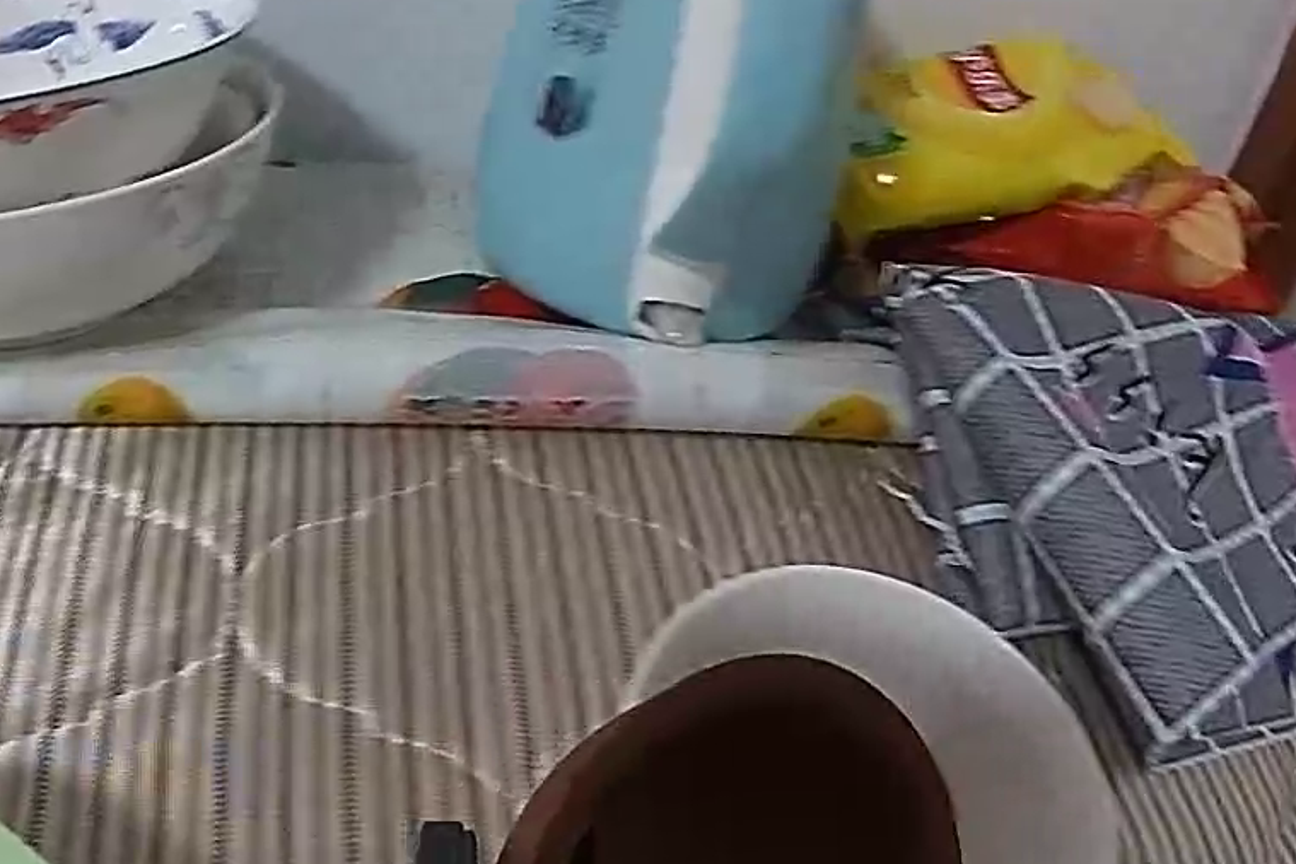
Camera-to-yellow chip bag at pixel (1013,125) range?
39.0 cm.

